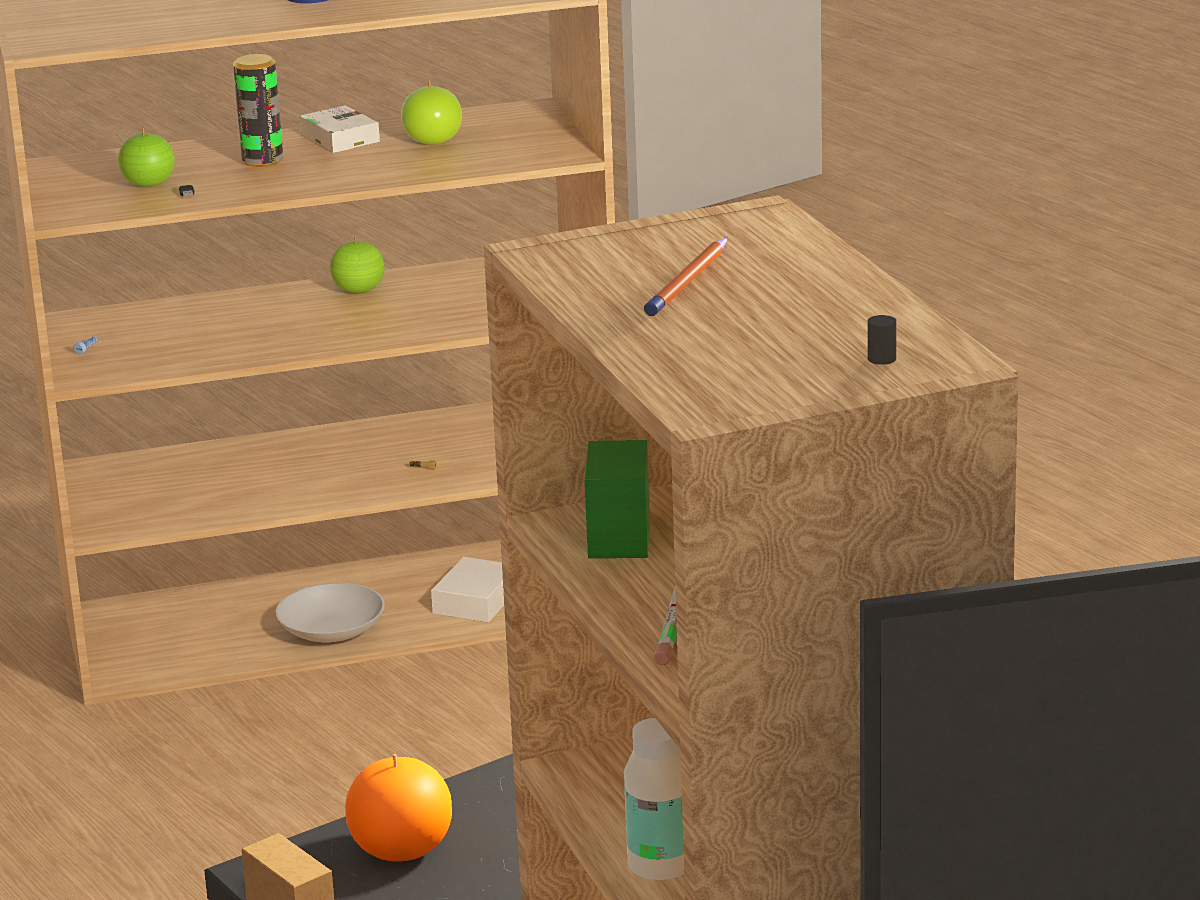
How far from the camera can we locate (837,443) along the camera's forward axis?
65.11 inches

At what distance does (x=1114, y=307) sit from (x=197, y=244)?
1638 millimetres

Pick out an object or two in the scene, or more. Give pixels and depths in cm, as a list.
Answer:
- pen (684,277): 181.6 cm
- block (617,499): 188.6 cm

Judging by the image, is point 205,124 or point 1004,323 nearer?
point 1004,323

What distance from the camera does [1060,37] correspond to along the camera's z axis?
634.1 cm

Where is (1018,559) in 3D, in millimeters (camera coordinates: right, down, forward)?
(579, 151, 4161)

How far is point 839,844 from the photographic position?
176.2 centimetres

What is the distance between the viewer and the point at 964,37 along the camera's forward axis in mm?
6367

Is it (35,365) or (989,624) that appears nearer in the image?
(989,624)

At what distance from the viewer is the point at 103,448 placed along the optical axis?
15.143ft

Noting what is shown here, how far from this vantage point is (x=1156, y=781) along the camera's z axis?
1.642 m

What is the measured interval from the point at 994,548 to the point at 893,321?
144mm

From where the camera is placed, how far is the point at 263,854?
2.223m

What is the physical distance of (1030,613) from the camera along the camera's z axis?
5.190 ft

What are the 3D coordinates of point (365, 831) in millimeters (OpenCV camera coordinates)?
(-177, 287, 2267)

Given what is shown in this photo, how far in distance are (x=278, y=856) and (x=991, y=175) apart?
3589 mm

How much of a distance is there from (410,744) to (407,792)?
59.36 inches
